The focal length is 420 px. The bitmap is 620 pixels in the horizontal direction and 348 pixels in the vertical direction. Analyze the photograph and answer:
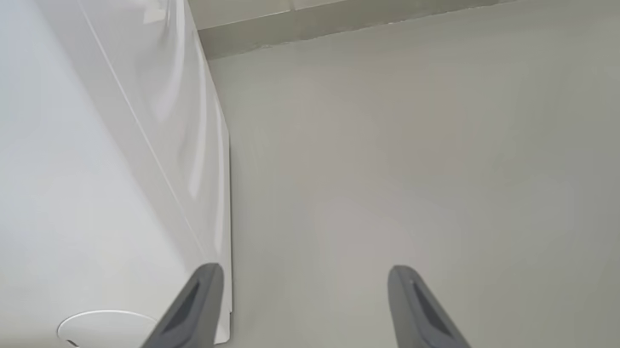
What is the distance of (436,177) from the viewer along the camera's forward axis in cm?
59.6

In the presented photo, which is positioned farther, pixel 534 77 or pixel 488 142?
pixel 534 77

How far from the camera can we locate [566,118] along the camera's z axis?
2.112 ft

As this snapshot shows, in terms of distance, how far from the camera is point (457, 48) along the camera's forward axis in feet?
2.694

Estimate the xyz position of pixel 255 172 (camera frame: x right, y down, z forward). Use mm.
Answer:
(-86, -2, 661)

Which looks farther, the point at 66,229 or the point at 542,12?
the point at 542,12

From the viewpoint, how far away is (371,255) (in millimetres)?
514

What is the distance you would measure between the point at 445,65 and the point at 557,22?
9.99 inches

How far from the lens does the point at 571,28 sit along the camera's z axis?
2.682 ft

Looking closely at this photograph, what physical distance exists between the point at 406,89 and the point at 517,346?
18.49 inches

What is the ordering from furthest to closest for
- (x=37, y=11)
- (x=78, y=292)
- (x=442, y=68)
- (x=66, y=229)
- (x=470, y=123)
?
(x=442, y=68), (x=470, y=123), (x=78, y=292), (x=66, y=229), (x=37, y=11)

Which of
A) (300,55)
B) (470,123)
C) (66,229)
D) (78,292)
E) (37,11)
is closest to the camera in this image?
(37,11)

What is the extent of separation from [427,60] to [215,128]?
43.2 cm

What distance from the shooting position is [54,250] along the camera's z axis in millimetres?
310

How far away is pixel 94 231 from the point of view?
30.2cm

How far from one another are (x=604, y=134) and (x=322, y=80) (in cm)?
46.0

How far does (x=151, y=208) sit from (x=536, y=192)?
483mm

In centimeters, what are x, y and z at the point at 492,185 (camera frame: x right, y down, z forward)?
(24.7, 1.7, 57.2)

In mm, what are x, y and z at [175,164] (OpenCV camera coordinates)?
(-123, -8, 378)

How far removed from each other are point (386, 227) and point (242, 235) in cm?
19.7

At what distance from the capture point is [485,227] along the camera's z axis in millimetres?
524

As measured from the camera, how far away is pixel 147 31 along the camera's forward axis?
0.368 m

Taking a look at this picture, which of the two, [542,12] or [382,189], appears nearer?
[382,189]
